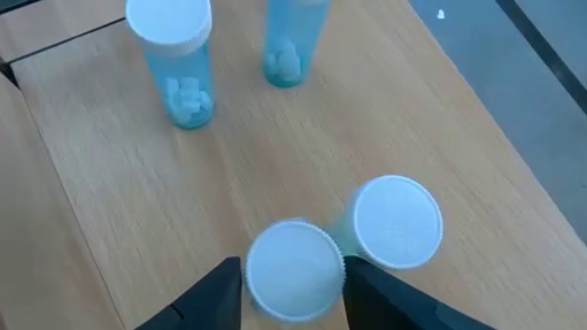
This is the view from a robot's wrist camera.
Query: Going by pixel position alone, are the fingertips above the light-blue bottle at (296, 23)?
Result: no
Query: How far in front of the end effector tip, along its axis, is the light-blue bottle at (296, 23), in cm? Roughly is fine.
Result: 7 centimeters
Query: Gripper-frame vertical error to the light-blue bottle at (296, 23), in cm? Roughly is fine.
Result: up by 7 centimeters
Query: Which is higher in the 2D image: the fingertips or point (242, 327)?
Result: the fingertips
